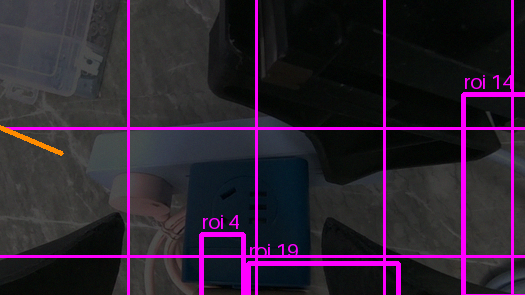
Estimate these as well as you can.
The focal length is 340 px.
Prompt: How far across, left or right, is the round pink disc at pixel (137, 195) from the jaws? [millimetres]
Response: left 49

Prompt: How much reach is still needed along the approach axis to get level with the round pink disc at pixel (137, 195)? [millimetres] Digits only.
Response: 31

